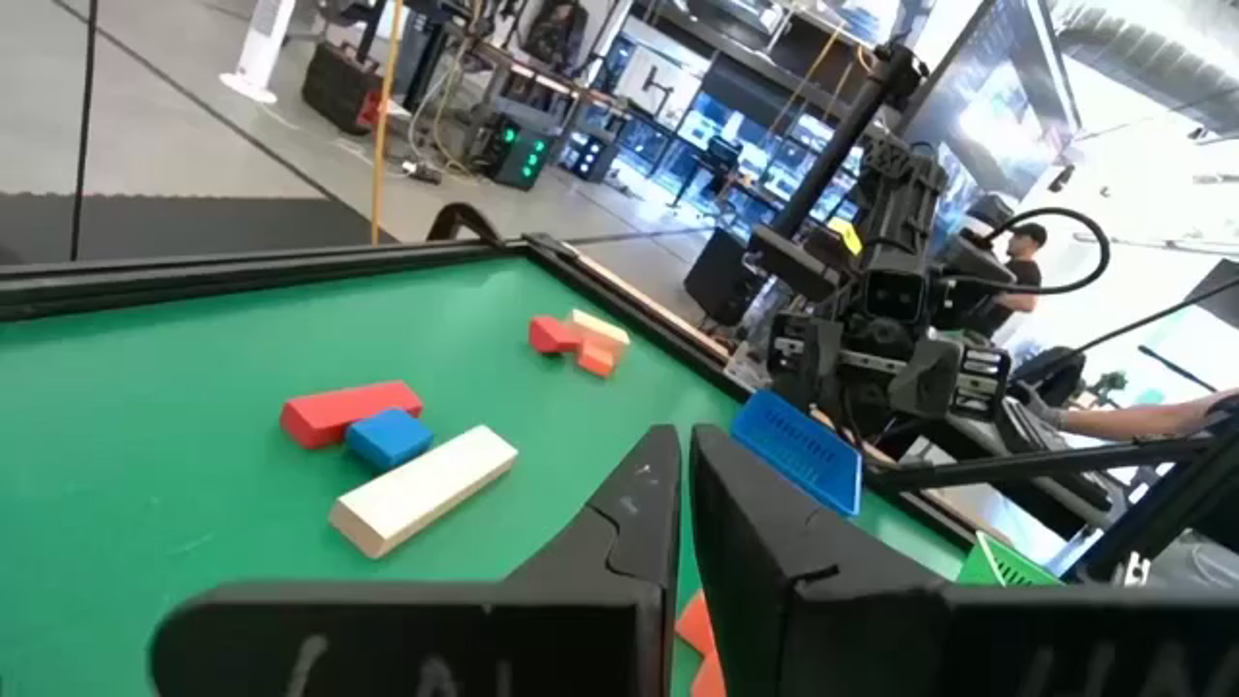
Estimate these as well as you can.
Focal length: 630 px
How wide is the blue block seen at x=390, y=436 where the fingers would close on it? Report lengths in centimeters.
approximately 3.7 cm
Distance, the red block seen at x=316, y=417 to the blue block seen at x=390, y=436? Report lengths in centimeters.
approximately 3.6 cm
